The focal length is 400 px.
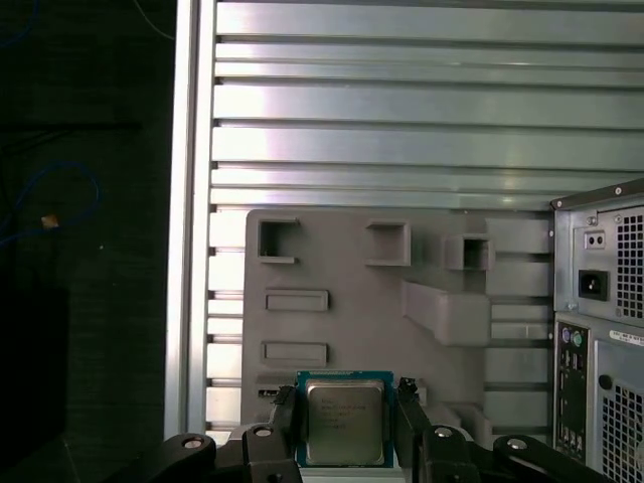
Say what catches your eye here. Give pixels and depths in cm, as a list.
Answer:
- grey tray (342,252): 36.1 cm
- cpu (343,422): 14.9 cm
- computer case (604,331): 29.4 cm

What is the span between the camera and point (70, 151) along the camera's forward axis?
122.5 centimetres

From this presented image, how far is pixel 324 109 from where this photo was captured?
373mm

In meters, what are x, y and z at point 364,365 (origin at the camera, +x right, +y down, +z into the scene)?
(0.040, 0.106, 0.357)

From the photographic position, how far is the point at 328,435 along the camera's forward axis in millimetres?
149

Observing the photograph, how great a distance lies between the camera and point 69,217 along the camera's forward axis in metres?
1.219

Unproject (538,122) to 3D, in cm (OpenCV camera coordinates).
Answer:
(20.5, -11.7, 37.2)

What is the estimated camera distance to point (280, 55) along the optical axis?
374 millimetres

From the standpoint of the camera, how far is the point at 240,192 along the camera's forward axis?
1.218ft

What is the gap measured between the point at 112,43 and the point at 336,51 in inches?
46.27

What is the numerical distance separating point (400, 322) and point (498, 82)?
244mm

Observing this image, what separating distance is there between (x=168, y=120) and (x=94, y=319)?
0.650 metres

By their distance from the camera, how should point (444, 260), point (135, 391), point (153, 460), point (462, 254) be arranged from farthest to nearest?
point (135, 391) → point (444, 260) → point (462, 254) → point (153, 460)

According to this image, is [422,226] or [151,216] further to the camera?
[151,216]

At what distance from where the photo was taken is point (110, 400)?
1.198 m

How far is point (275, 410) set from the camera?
0.429 feet

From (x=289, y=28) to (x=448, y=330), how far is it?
31.2 cm

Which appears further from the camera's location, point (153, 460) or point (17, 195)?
point (17, 195)
